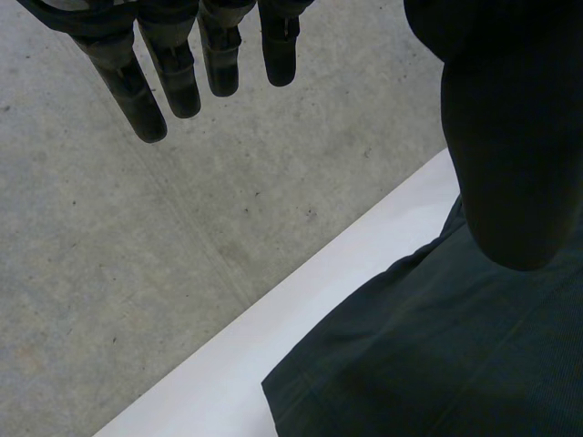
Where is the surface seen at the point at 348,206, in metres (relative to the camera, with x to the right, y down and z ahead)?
(0.123, -0.034, 0.786)

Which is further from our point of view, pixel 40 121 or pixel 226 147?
pixel 226 147

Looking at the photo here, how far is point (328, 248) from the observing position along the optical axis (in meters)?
0.707

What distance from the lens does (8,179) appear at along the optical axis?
535 millimetres

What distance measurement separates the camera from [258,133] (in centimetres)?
71.4

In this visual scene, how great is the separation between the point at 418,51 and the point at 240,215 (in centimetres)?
65.5

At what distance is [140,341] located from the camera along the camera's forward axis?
0.588m

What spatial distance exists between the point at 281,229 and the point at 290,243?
0.032 metres

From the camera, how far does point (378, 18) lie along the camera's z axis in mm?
879

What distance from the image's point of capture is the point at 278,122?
0.735m

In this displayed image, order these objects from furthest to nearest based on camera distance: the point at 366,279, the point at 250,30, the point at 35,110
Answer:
the point at 250,30 > the point at 35,110 > the point at 366,279

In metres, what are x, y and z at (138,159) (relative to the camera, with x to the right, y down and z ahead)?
(-0.267, -0.107, 0.615)

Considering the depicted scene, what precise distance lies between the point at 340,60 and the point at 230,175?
0.387 metres

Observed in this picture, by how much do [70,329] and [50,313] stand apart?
0.123 ft

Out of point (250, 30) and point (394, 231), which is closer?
point (394, 231)

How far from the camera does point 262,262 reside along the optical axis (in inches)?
27.17

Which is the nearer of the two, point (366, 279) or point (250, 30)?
point (366, 279)

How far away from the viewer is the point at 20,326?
1.719 feet

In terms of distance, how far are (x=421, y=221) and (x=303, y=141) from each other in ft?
1.065

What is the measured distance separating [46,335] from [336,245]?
503mm

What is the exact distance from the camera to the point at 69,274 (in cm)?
55.6

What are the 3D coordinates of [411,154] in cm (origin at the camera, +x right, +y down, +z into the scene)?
(29.2, -16.6, 87.8)

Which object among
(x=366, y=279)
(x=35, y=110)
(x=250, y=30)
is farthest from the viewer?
(x=250, y=30)
